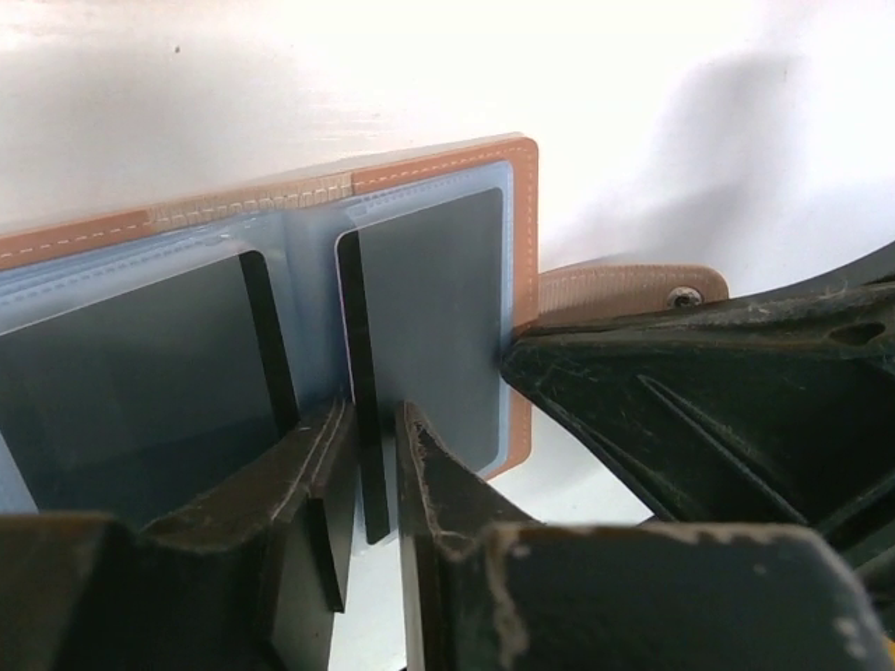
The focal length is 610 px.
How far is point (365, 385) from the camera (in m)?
0.15
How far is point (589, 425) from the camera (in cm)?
16.2
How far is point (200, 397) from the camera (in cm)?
13.2
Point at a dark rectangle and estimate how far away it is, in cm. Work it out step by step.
Position in the image: (139, 390)
Opposite edges: (10, 450), (284, 357)
Size in pixels = sqrt((284 - 10)^2 + (450 - 357)^2) = 289 px
Actual size: about 5.7 cm
Distance = focal length * actual size / size in pixels = 610 * 5.7 / 289 = 12.0 cm
